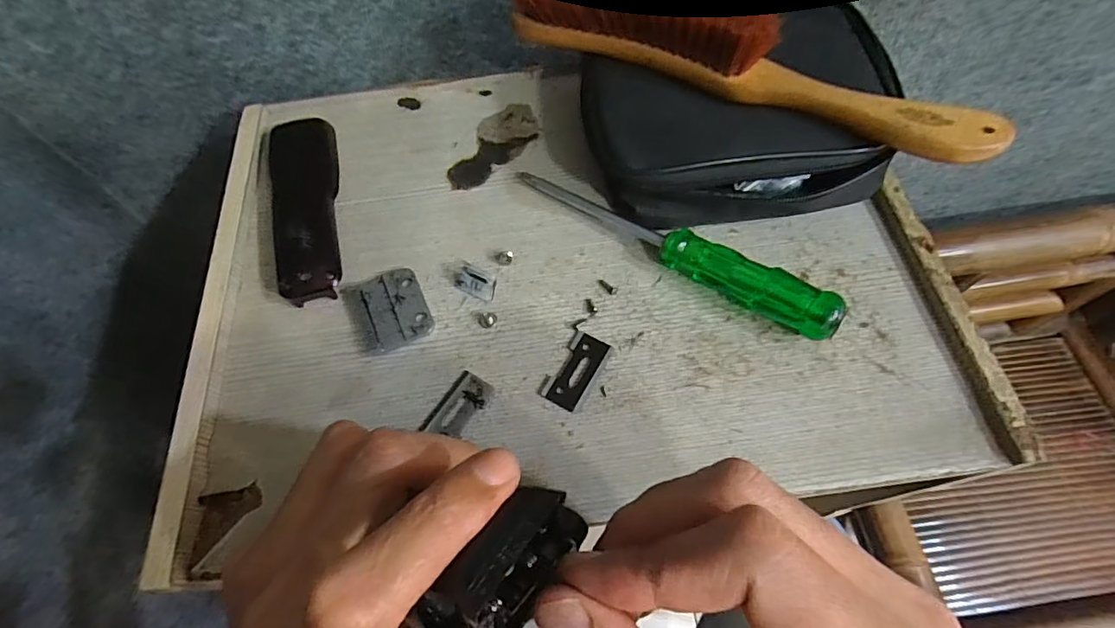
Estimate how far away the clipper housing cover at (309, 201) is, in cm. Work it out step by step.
Opposite edges: (301, 119), (311, 301)
True size across the view ≈ 11.0 cm
Size in the image = sqrt((311 - 301)^2 + (301 - 119)^2) = 182 px
Focal length ≈ 510 px
Distance = focal length * true size / size in the image = 510 * 11.0 / 182 = 30.8 cm
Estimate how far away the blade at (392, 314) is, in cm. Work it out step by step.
Opposite edges: (379, 274), (407, 345)
True size across the view ≈ 4.2 cm
Size in the image = sqrt((407 - 379)^2 + (345 - 274)^2) = 76 px
Distance = focal length * true size / size in the image = 510 * 4.2 / 76 = 28.2 cm
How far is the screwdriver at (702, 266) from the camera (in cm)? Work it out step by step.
Opposite edges: (518, 179), (842, 321)
True size across the view ≈ 19.3 cm
Size in the image = sqrt((842 - 518)^2 + (321 - 179)^2) = 354 px
Distance = focal length * true size / size in the image = 510 * 19.3 / 354 = 27.8 cm
